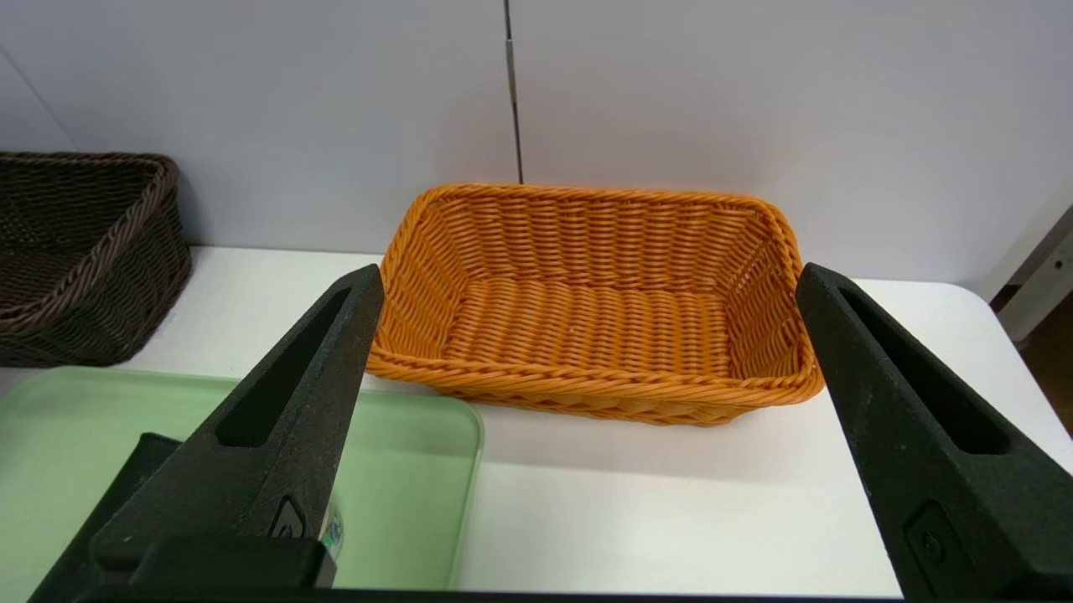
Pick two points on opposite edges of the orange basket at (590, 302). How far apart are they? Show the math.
Physical size ≈ 18.2 cm
Edge pixels: (593, 416), (601, 189)
Size in the image = √((601 - 593)² + (416 - 189)²) = 227 px
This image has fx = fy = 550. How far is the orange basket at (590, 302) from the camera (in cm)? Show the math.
Distance from the camera = focal length × physical size / size in the image = 550 × 18.2 / 227 = 44.1 cm
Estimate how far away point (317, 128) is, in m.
0.446
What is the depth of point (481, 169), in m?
0.457
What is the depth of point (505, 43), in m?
0.379
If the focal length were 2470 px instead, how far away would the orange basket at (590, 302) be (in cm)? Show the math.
Distance from the camera = focal length × physical size / size in the image = 2470 × 18.2 / 227 = 198.0 cm
